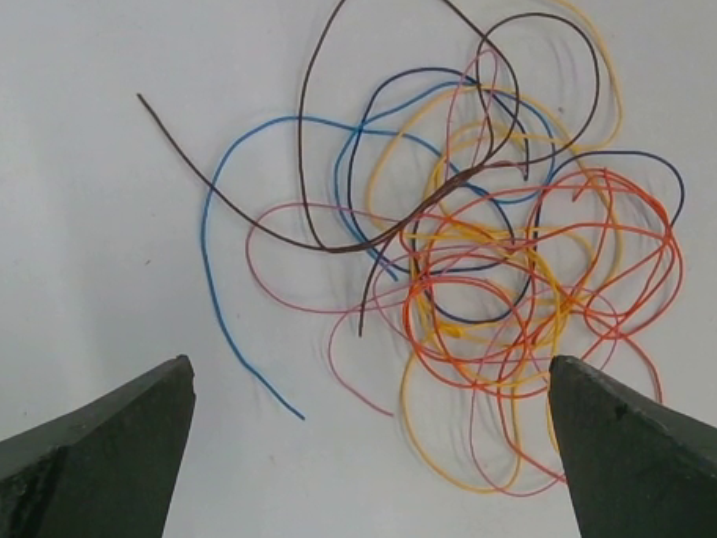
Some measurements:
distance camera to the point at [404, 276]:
13.7 in
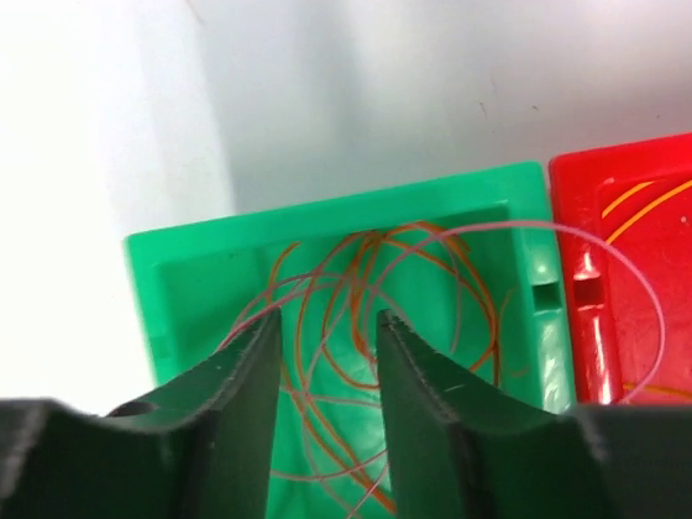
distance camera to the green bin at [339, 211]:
5.1 in
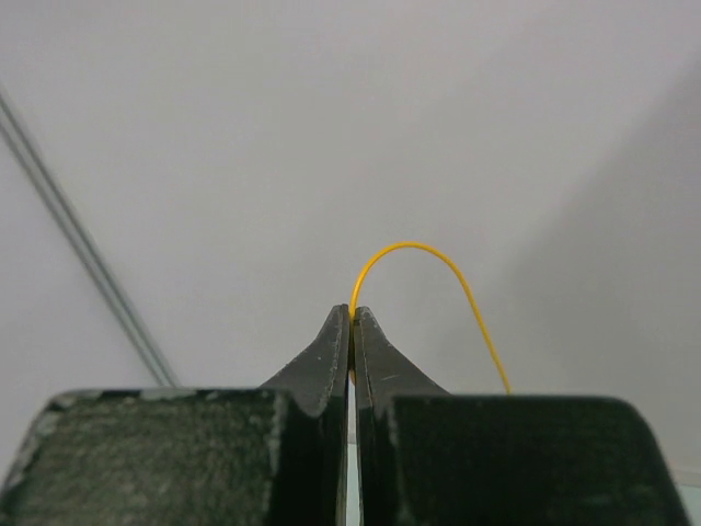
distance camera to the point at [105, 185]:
29.3 in
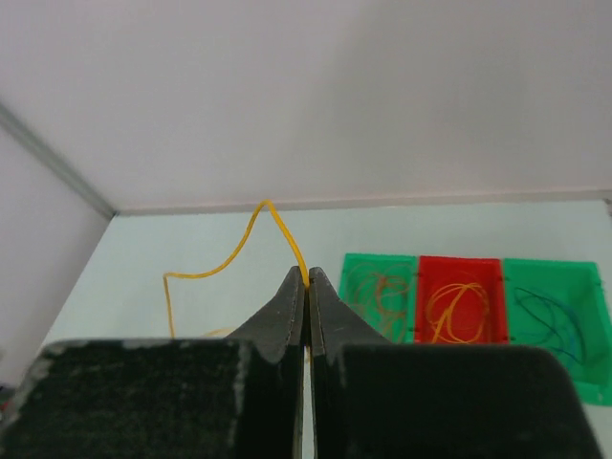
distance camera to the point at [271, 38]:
21.7 in
